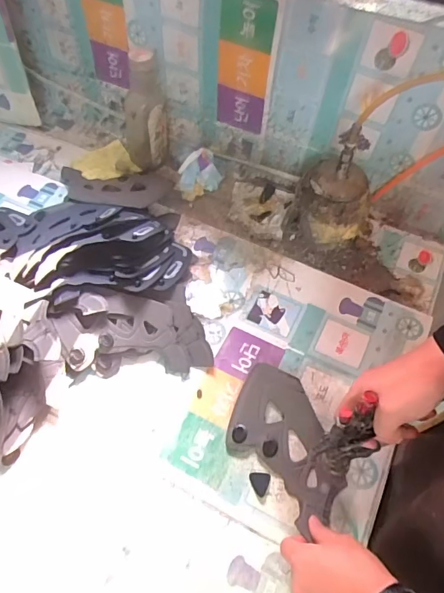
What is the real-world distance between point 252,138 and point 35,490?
0.648m

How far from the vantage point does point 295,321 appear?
66.4 cm

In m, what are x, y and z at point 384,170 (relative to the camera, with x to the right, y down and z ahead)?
(0.268, -0.207, 0.717)

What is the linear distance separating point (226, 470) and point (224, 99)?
59.7cm

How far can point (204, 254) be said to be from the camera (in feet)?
2.404

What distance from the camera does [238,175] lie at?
83.2 cm

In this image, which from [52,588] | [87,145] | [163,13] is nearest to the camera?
[52,588]

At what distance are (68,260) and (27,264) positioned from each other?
58 mm

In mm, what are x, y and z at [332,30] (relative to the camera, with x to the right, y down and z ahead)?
(151, -363, 595)

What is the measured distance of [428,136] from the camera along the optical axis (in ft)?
2.100

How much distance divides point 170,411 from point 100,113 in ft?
2.106

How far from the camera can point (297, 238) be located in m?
0.743

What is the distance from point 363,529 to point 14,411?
0.456 meters

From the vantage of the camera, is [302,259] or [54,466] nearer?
[54,466]

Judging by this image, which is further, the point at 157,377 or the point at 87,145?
the point at 87,145

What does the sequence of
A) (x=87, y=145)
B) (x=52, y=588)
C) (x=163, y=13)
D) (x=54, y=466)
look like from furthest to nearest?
(x=87, y=145)
(x=163, y=13)
(x=54, y=466)
(x=52, y=588)

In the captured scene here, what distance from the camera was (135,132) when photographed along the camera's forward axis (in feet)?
2.534

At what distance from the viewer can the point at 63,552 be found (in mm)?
500

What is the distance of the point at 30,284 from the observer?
0.633m

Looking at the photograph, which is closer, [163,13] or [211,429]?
[211,429]

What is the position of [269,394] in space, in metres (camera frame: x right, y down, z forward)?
(0.064, 0.134, 0.593)

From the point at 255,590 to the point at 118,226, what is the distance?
0.504m

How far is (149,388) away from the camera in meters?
0.608
